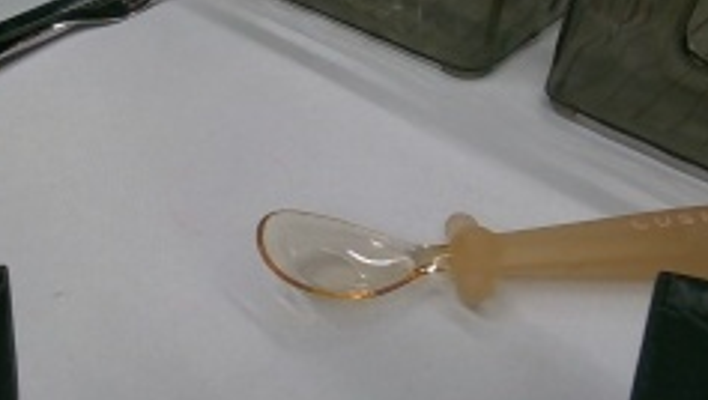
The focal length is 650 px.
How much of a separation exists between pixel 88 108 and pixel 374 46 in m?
0.111

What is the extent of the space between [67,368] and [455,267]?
0.102 metres

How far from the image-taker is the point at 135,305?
16.7 cm

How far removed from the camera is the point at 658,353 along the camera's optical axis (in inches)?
3.59

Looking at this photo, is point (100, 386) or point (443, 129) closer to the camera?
point (100, 386)

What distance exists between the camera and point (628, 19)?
194 millimetres

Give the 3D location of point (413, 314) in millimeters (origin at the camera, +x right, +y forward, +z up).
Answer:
(14, 165, -29)

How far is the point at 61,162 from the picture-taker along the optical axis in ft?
0.689

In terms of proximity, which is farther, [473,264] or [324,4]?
[324,4]

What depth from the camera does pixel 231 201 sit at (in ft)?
0.641

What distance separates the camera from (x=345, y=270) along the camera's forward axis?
0.175 metres

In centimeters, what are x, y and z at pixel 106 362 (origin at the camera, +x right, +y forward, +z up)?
(-6.2, 15.4, -4.1)

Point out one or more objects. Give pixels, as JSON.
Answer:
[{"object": "clear plastic spoon", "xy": [521, 246]}]

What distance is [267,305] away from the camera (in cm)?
16.7

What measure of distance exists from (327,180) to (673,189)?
0.319ft

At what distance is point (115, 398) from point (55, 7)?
0.204 m

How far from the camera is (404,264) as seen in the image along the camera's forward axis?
17.5cm
